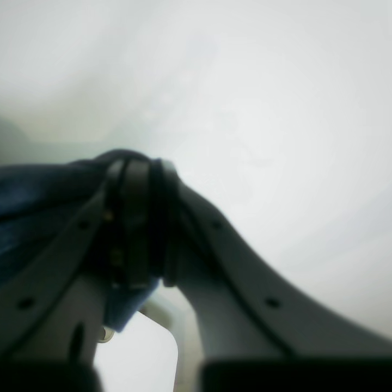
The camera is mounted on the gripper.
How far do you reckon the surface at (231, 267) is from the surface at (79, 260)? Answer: 3.6 cm.
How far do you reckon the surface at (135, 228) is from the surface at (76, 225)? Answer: 1.9 cm.
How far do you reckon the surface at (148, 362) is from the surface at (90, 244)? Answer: 71.1 cm.
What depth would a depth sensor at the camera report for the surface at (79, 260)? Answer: 6.8 cm.
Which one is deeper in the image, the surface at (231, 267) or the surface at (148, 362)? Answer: The surface at (148, 362).
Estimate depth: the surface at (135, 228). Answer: 9.4 cm.
